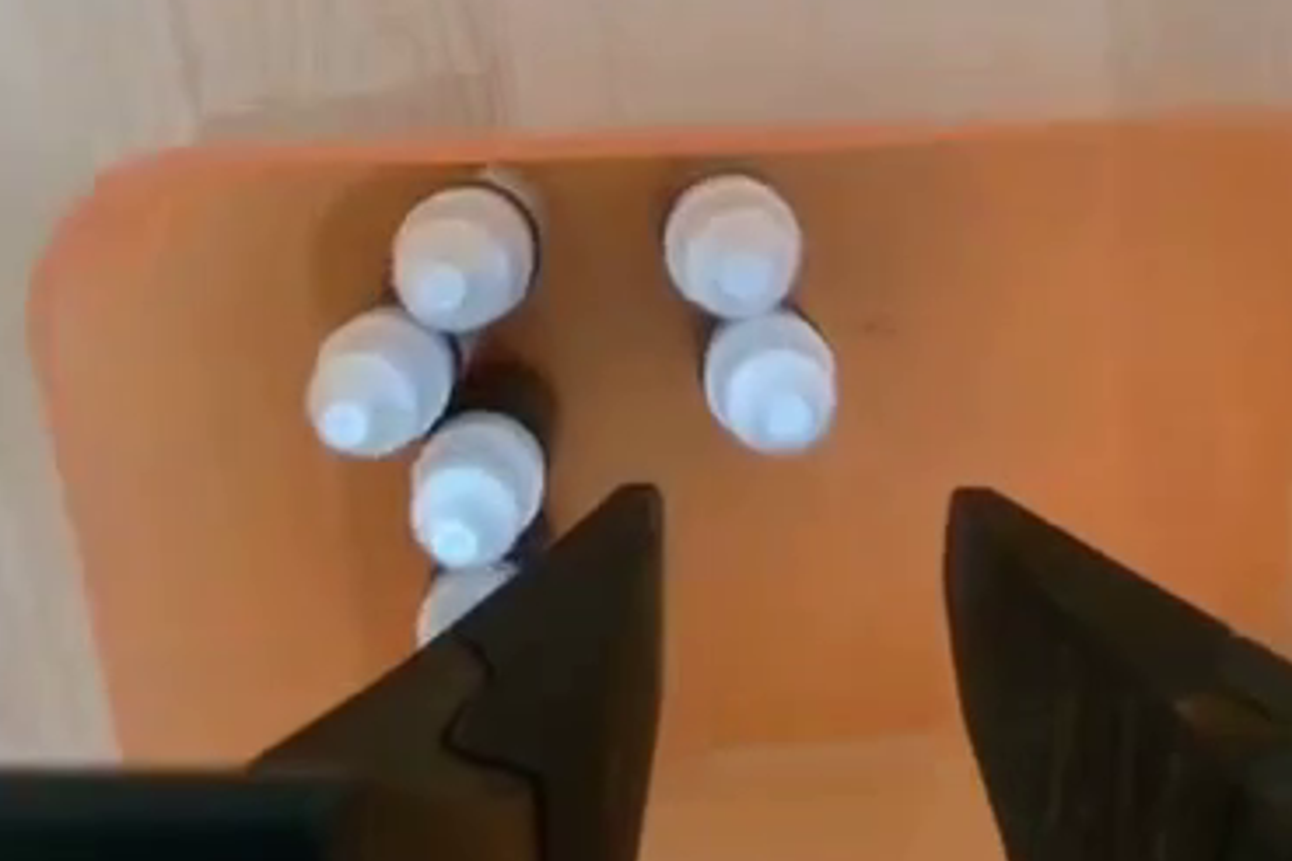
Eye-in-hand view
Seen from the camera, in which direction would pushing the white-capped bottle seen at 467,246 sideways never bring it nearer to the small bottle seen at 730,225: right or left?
Left.
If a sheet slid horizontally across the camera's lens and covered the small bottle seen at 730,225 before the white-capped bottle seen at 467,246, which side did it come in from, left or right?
Right.
